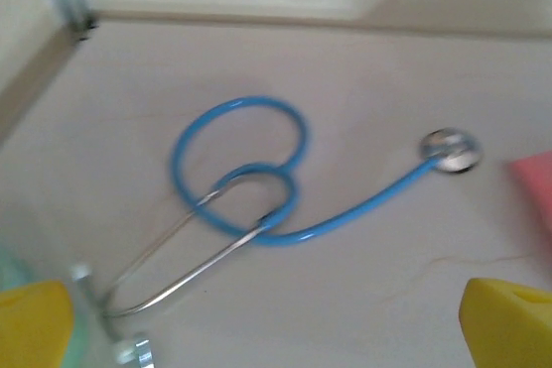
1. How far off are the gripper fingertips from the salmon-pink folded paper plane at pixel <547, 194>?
291 mm.
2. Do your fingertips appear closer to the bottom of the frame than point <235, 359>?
No.
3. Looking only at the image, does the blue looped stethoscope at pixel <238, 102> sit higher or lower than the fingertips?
Higher.
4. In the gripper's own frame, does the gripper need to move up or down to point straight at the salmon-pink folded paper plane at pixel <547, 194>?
Down.
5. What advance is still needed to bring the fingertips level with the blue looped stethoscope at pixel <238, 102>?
315 mm.
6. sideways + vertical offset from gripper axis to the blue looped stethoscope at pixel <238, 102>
24 mm to the left; 53 mm down.
